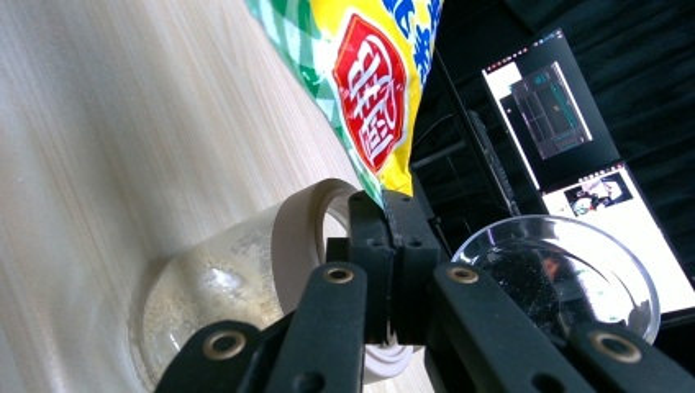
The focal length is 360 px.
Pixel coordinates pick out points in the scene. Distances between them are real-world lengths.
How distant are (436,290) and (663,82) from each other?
8.519 ft

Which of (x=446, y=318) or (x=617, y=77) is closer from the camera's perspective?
(x=446, y=318)

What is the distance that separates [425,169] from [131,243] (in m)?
1.745

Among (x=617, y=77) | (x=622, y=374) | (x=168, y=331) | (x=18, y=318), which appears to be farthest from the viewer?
(x=617, y=77)

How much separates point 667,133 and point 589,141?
2.454 feet

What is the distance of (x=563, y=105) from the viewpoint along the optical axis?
162.3 cm

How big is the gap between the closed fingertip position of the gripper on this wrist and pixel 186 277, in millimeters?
90

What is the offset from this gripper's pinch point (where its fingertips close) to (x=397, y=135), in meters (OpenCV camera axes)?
(0.009, -0.028, 0.010)

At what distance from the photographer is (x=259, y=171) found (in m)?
0.270

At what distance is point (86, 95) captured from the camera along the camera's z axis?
173 mm

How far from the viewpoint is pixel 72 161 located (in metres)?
0.155

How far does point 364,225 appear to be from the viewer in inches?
3.61

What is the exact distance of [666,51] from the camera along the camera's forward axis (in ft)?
6.252

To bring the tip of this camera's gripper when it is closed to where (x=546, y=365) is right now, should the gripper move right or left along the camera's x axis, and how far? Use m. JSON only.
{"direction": "right", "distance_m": 0.019}

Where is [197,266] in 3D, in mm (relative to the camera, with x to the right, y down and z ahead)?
(-64, 30, 151)

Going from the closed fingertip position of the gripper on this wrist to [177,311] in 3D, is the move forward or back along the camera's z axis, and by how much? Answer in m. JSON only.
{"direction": "forward", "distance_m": 0.030}

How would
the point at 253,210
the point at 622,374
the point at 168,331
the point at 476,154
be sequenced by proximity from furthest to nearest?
1. the point at 476,154
2. the point at 253,210
3. the point at 168,331
4. the point at 622,374

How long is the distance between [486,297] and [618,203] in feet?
6.386

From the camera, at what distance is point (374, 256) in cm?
8.1

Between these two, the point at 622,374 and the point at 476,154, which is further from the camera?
the point at 476,154

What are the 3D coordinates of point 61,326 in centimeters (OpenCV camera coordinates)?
(-10.3, 4.7, 12.8)

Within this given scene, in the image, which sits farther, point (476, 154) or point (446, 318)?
point (476, 154)

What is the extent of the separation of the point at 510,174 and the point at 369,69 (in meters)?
2.012

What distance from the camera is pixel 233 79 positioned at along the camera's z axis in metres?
0.289

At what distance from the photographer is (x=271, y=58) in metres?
0.367

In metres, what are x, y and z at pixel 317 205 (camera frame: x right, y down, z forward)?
(-0.011, 0.003, 0.130)
